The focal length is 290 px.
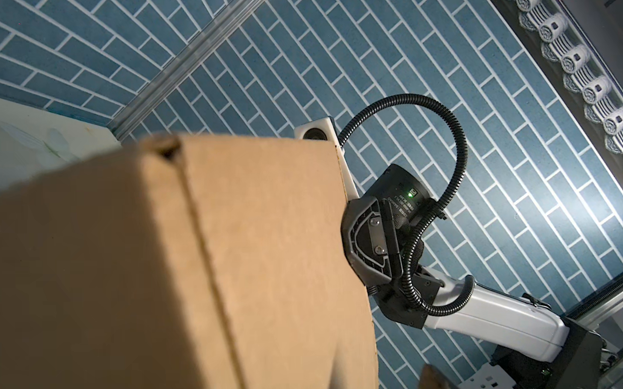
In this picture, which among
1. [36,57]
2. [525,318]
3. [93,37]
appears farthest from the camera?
[93,37]

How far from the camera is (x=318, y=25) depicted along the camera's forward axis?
0.698 m

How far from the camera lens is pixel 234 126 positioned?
71.0 centimetres

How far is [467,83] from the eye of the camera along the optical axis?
70.2 centimetres

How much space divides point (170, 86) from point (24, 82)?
0.927 feet

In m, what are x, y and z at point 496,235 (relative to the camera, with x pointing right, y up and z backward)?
(0.436, -0.094, -0.713)

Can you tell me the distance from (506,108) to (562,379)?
53.7cm

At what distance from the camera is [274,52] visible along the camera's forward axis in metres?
0.701

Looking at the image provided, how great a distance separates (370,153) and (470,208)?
0.265m

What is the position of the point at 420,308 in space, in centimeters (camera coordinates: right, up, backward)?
(11.8, -11.8, -31.9)

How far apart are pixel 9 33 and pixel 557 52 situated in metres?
0.998

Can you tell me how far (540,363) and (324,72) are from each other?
631mm

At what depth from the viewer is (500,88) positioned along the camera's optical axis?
70.2 centimetres

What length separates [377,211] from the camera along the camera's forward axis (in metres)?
0.251

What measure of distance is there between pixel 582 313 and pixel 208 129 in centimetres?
98.1

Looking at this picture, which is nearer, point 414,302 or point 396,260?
point 396,260

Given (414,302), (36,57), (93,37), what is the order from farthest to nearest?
(93,37) → (36,57) → (414,302)

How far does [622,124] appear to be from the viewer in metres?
0.692

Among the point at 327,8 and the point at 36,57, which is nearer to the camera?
the point at 36,57

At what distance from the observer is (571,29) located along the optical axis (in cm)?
68.5

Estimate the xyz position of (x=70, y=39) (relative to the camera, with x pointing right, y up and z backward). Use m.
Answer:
(-0.394, 0.236, -0.458)

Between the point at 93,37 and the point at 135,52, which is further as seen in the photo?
the point at 135,52

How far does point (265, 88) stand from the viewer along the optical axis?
705mm
